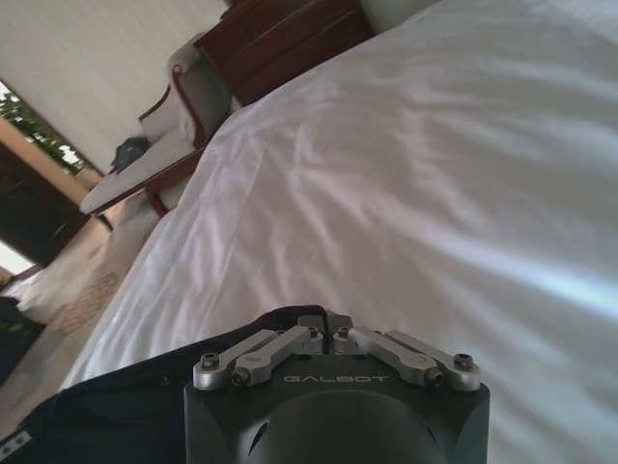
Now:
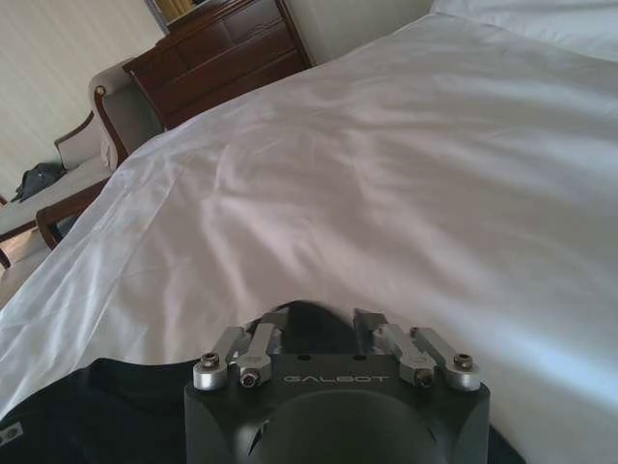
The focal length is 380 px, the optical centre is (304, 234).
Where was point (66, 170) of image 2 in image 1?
[150, 143]
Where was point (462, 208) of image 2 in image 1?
[480, 176]
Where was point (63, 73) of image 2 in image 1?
[141, 54]
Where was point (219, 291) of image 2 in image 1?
[311, 238]
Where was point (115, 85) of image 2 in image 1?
[189, 63]
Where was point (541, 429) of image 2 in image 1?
[504, 303]
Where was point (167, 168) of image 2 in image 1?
[253, 144]
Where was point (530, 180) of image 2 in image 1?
[531, 153]
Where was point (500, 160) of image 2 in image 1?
[514, 138]
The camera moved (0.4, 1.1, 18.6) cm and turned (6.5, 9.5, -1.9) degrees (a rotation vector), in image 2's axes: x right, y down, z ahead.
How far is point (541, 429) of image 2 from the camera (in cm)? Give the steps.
Same point in image 1: (504, 303)
Lens distortion: small
Without the rotation = (504, 303) rotated by (-6.5, -9.5, 1.9) degrees = (431, 348)
Disparity in x = 431 - 541 = -110 px
Pixels from centre = 431 - 304 = 127 px
Depth = (focal length * move right - pixels from centre * move ahead) / disparity = (380 * 0.4 - 127 * 18.6) / (-110) = (152 - 2362.2) / (-110) = -2210.2 / (-110) = 20.1 cm
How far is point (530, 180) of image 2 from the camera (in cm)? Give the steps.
Same point in image 1: (531, 153)
Lens distortion: small
Without the rotation = (531, 153) rotated by (-6.5, -9.5, 1.9) degrees = (451, 208)
Disparity in x = 451 - 530 = -79 px
Pixels from centre = 451 - 304 = 147 px
Depth = (focal length * move right - pixels from centre * move ahead) / disparity = (380 * 0.4 - 147 * 18.6) / (-79) = (152 - 2734.2) / (-79) = -2582.2 / (-79) = 32.7 cm
